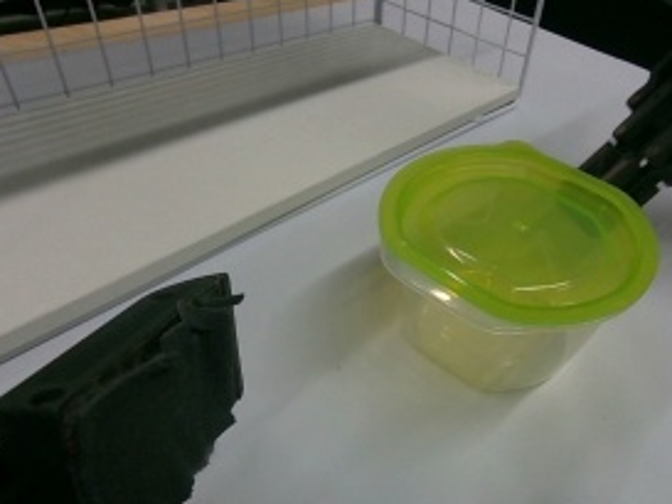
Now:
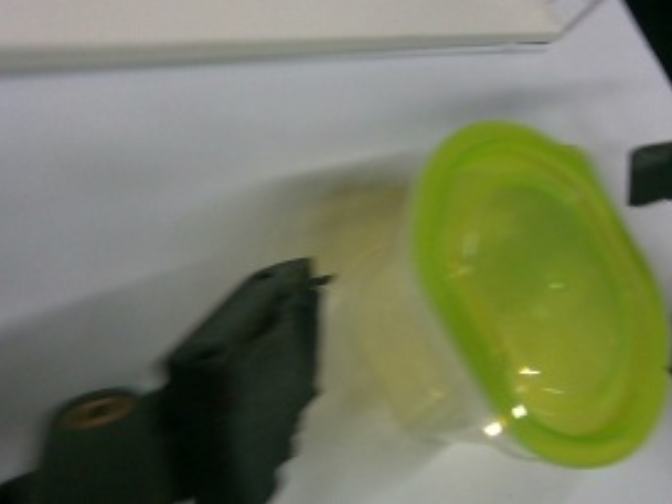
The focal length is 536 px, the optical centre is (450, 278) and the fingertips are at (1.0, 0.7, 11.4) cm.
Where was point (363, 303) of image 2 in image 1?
[414, 321]
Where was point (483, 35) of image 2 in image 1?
[449, 122]
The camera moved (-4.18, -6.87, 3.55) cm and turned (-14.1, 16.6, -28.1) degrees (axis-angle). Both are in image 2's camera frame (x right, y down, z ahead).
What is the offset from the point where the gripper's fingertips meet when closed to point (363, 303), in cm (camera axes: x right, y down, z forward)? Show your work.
In image 1: (414, 321)
Lens distortion: small
With the camera's turn undone = (414, 321) rotated by (14.1, -16.6, 28.1) degrees = (270, 127)
Shift in y = 127 - 303 = -176 px
Pixels from centre = 127 - 278 = -151 px
Depth = (focal length * move down - pixels from centre * move ahead) / shift = (536 * (-6.87) - (-151) * 3.55) / (-176) = (-3682.32 - (-536.05)) / (-176) = -3146.27 / (-176) = 17.9 cm
Right of the camera = (x - centre x) * depth / focal length = (363 - 450) * 17.9 / 536 = -2.9 cm
Down from the camera = (y - centre y) * depth / focal length = (303 - 278) * 17.9 / 536 = 0.8 cm
From the fingertips = (right, down, depth) - fingertips = (-2.9, 0.8, 17.9) - (1.0, 0.7, 11.4) = (-3.9, 0.1, 6.5) cm
Between the fingers? no
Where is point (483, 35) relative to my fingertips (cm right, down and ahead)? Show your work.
In image 1: (449, 122)
Lens distortion: small
With the camera's turn undone = (449, 122) rotated by (14.1, -16.6, 28.1) degrees = (407, -55)
Shift in y = -55 - 35 = -90 px
Pixels from centre = -55 - 278 = -333 px
Depth = (focal length * move down - pixels from centre * move ahead) / shift = (536 * (-6.87) - (-333) * 3.55) / (-90) = (-3682.32 - (-1182.15)) / (-90) = -2500.17 / (-90) = 27.8 cm
Right of the camera = (x - centre x) * depth / focal length = (483 - 450) * 27.8 / 536 = 1.7 cm
Down from the camera = (y - centre y) * depth / focal length = (35 - 278) * 27.8 / 536 = -12.6 cm
From the fingertips = (right, down, depth) - fingertips = (1.7, -12.6, 27.8) - (1.0, 0.7, 11.4) = (0.7, -13.3, 16.4) cm
Between the fingers? no
